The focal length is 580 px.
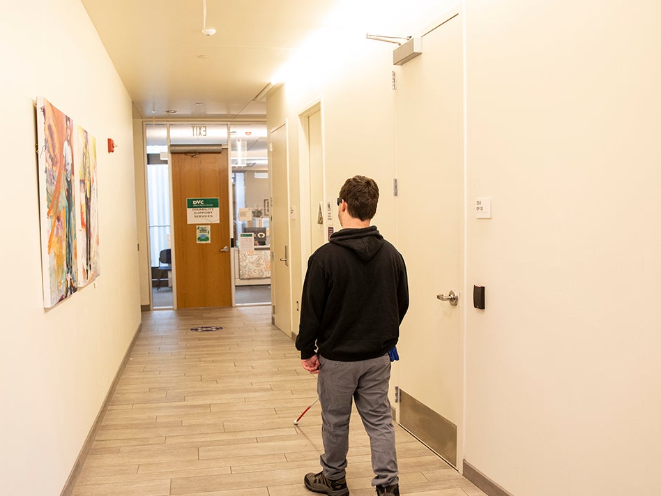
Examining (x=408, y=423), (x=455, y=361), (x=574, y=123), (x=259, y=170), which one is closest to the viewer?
(x=574, y=123)

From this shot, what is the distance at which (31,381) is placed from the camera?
230cm

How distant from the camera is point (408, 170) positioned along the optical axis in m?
3.64

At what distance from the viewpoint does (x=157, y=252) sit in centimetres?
1039

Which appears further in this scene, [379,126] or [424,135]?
[379,126]

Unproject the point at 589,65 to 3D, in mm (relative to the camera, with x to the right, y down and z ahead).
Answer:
(954, -675, 2206)

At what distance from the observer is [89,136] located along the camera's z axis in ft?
12.6

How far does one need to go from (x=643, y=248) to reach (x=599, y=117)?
1.67 ft

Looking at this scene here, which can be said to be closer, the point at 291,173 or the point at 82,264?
the point at 82,264

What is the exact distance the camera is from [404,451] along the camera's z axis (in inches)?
139

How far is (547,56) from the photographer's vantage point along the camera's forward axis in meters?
2.42

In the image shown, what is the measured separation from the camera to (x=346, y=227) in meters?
2.80

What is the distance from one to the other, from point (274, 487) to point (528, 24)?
2571mm

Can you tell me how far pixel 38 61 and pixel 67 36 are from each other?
2.68ft

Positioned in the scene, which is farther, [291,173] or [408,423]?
[291,173]

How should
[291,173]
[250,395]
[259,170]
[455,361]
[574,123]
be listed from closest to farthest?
1. [574,123]
2. [455,361]
3. [250,395]
4. [291,173]
5. [259,170]

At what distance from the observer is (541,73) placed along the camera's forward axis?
2.46 m

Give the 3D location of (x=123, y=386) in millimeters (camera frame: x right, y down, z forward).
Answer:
(-1803, 1210, 4939)

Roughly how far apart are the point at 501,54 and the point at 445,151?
0.64 metres

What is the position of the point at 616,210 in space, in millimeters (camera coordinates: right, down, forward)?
(1012, -134, 2124)

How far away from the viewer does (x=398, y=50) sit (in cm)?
359

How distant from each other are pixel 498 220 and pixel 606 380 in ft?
2.91

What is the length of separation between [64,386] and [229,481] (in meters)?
1.02
